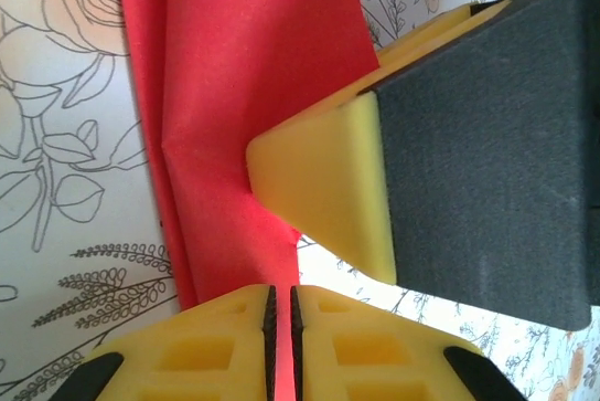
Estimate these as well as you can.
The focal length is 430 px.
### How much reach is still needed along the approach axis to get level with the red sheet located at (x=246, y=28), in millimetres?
27 millimetres

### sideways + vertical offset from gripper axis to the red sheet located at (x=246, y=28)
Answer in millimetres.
left 8 millimetres, then up 54 millimetres

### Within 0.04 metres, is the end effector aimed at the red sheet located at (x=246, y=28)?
no

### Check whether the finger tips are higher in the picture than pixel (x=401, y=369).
yes

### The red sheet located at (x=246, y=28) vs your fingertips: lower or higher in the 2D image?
higher

